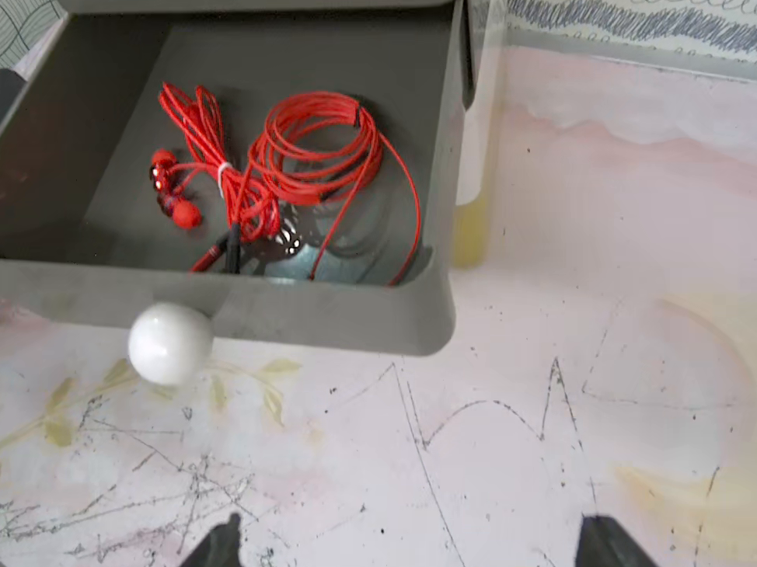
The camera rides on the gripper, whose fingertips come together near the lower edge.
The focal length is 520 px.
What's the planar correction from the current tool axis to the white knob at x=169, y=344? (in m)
0.086 m left, 0.023 m down
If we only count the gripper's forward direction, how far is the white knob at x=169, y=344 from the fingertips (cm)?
8.9 cm
